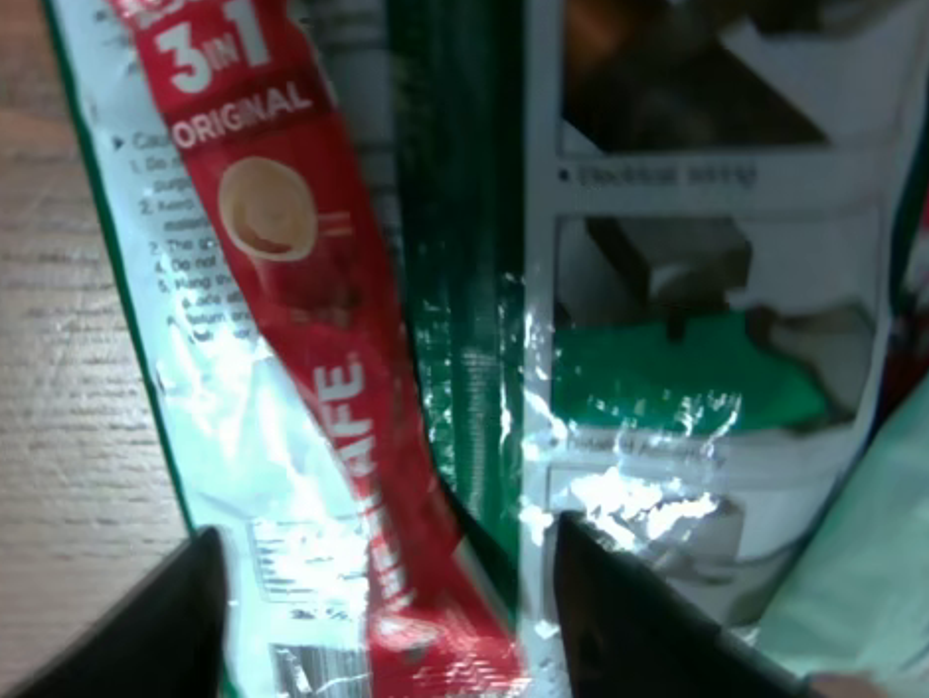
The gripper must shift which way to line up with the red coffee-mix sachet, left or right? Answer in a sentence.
That's left.
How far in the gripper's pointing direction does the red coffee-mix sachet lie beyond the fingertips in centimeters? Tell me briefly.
Close to 2.0 cm.
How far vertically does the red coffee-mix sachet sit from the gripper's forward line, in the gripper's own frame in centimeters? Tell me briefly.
Around 6.5 cm up, I think.
